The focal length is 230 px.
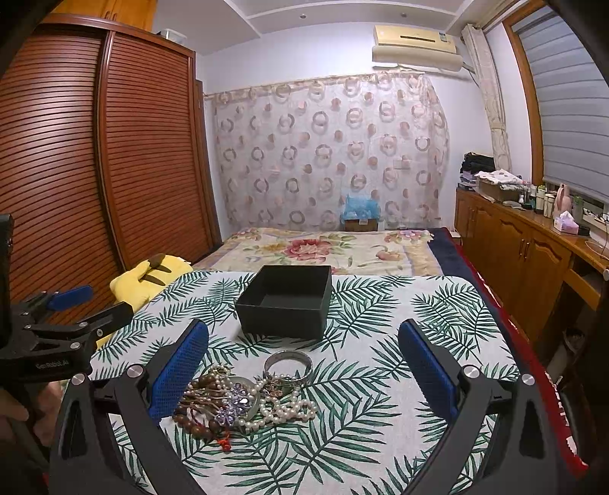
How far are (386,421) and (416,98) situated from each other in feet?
7.75

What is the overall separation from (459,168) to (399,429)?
2375 millimetres

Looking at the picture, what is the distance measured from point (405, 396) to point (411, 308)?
0.558 feet

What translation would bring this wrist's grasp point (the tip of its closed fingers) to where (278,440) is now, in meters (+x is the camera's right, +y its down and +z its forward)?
(-0.027, 0.152, 0.056)

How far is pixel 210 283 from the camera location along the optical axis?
0.51 m

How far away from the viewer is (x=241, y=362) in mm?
294

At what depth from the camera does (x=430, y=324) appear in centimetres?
31.4

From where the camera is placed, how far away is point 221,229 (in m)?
2.54

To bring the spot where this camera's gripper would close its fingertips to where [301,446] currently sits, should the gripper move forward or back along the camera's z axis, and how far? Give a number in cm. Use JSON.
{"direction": "forward", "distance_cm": 4.9}

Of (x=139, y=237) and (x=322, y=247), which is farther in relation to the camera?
(x=322, y=247)

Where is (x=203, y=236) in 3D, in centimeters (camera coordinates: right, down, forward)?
(-64.8, -13.4, 142.5)

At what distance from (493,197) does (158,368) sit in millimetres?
1947

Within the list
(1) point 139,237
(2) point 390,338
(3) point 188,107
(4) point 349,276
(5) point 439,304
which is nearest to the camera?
(2) point 390,338

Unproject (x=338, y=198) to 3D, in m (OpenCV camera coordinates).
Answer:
(0.333, -0.554, 2.184)

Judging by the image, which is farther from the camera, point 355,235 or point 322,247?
point 355,235

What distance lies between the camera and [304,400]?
22.6cm

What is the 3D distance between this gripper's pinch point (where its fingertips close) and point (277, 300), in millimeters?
302

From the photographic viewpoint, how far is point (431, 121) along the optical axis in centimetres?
166.1

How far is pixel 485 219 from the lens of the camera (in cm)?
138.9

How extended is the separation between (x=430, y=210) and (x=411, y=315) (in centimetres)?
202.3

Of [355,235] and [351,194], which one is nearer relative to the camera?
[355,235]

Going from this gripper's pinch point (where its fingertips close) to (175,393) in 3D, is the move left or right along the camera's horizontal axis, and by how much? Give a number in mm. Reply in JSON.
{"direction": "left", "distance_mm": 51}

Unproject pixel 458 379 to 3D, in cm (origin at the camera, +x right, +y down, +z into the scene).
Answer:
(5.5, 4.3, 6.1)

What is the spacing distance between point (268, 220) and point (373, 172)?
1.15m

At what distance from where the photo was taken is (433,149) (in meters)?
1.76

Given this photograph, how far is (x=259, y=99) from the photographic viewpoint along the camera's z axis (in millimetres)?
1895

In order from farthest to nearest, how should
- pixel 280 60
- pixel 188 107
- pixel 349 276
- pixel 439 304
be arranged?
pixel 280 60
pixel 188 107
pixel 349 276
pixel 439 304
